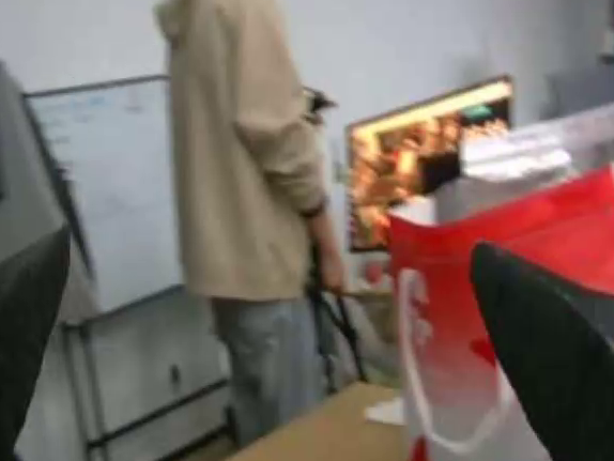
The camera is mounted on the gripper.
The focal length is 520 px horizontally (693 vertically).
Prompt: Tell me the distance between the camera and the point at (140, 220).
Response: 2.98 m

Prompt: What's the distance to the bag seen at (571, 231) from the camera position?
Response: 0.46 m

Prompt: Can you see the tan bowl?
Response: nope

